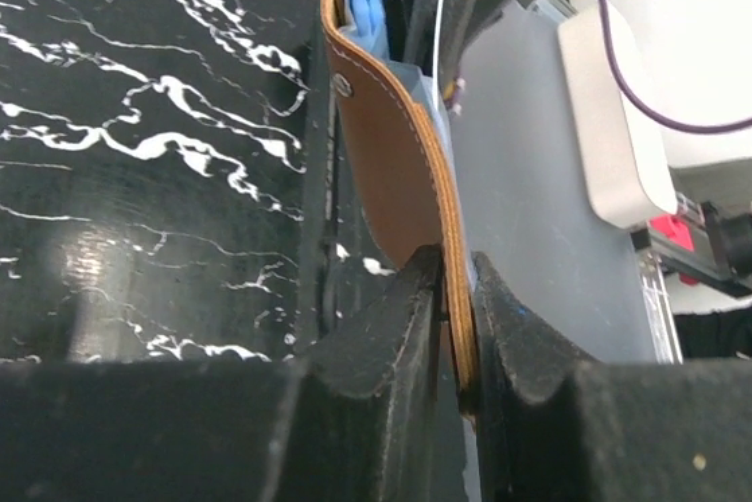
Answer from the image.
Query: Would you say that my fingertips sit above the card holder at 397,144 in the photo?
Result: no
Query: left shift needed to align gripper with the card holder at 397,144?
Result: yes
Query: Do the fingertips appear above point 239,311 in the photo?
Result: yes
